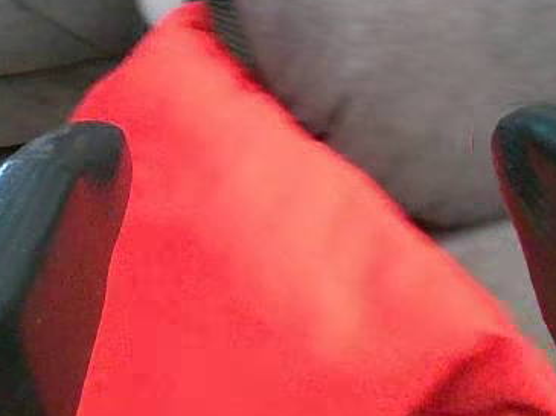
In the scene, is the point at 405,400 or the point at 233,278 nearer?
the point at 405,400

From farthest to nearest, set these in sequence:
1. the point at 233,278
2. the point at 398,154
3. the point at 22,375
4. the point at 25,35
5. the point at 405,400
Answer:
the point at 25,35 > the point at 398,154 > the point at 233,278 > the point at 405,400 > the point at 22,375

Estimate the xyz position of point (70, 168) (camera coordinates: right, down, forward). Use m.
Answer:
(-0.025, -0.005, 0.072)

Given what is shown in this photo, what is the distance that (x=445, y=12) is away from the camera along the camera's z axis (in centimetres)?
29.3

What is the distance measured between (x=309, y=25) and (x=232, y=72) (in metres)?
0.073

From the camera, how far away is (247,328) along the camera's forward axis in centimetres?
24.0

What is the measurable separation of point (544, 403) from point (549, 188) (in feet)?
0.432

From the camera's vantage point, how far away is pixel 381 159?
0.301 meters

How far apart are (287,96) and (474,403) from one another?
182mm

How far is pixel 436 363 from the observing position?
0.661 ft

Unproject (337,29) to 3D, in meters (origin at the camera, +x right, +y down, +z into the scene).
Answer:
(0.028, -0.087, 0.297)

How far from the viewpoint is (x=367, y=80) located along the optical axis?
0.958ft

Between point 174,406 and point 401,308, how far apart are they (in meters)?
0.103

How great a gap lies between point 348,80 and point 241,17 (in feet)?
0.344

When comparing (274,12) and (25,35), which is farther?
(25,35)

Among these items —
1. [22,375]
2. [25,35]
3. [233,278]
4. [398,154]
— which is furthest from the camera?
[25,35]

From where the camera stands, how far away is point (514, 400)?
0.200 m

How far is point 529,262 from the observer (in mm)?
98

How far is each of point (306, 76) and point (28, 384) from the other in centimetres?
26.5

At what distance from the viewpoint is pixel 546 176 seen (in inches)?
3.49

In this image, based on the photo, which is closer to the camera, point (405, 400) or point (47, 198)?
point (47, 198)

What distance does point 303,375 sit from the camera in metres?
0.219

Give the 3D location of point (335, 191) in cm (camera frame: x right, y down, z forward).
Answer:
(2.4, -0.7, 26.8)
